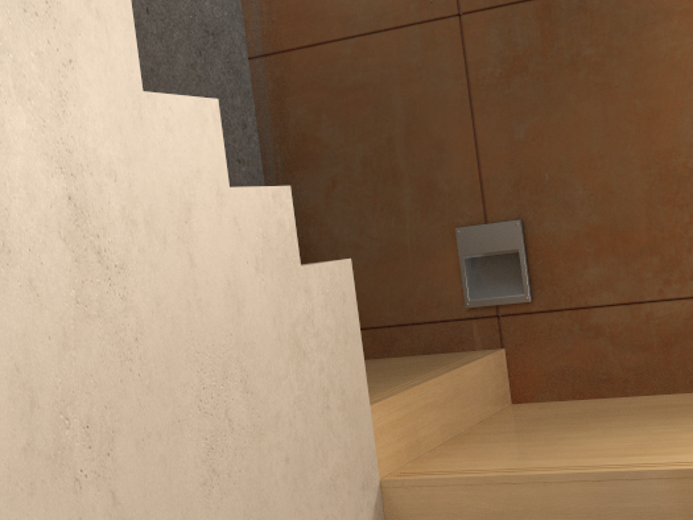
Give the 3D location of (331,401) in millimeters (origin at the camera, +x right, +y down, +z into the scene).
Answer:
(-32, 322, 2666)

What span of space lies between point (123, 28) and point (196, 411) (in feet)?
2.33

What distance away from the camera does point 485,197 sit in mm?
3720

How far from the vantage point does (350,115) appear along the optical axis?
3.91m

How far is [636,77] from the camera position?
3475 millimetres

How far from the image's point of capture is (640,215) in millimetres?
3499

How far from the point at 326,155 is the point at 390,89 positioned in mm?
319

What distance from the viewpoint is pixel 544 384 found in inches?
145

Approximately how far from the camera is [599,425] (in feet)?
10.3

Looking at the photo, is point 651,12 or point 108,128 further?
point 651,12

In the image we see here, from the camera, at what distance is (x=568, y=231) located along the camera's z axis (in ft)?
11.8

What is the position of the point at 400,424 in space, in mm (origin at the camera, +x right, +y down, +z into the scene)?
(138, 417, 2976)

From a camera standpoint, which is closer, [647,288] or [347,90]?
[647,288]

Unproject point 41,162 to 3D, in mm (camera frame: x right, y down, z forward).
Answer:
(-486, -155, 1896)

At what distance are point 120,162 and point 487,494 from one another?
1200 mm

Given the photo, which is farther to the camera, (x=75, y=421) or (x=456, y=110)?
(x=456, y=110)

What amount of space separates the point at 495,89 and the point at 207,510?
6.35ft

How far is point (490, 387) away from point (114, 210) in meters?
1.81

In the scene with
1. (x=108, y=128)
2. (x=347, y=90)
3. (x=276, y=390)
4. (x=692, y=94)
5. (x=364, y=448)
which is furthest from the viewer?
(x=347, y=90)

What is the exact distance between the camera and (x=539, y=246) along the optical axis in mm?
3651

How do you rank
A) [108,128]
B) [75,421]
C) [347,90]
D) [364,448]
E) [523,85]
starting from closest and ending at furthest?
[75,421] → [108,128] → [364,448] → [523,85] → [347,90]

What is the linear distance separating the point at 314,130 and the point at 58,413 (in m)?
2.24

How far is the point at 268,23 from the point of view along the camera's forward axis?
4.03 meters
